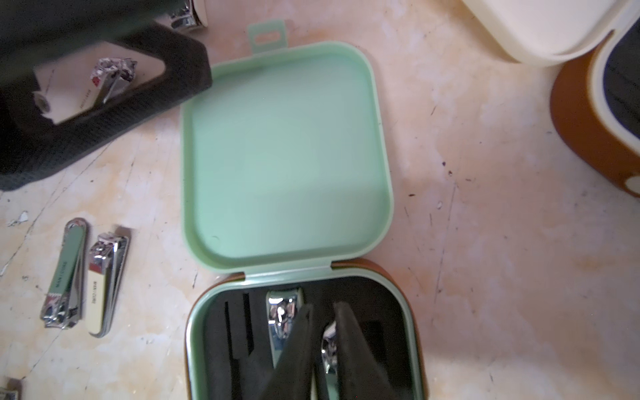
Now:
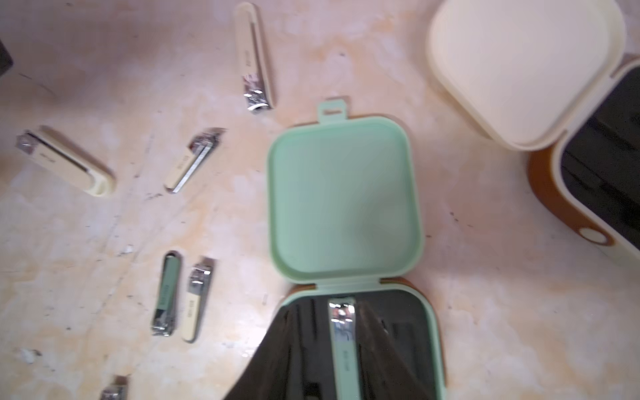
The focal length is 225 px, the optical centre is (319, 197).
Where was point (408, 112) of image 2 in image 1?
[386, 28]
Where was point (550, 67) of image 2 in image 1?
out of view
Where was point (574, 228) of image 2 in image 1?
[616, 180]
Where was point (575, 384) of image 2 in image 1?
[611, 395]
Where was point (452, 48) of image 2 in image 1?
out of view
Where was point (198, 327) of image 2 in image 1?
[107, 316]
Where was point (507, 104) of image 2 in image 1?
[524, 11]
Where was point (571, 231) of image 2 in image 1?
[610, 185]
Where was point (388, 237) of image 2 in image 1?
[356, 197]
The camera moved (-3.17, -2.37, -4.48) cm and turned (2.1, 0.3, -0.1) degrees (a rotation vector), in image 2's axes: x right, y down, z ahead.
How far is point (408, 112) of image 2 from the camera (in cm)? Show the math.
Same point in image 1: (386, 28)
Lens distortion: small, but non-square pixels can throw off triangulation
Depth ≈ 17.8 cm
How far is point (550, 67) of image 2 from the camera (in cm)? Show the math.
Same point in image 1: out of view, so can't triangulate
Depth ≈ 17.1 cm
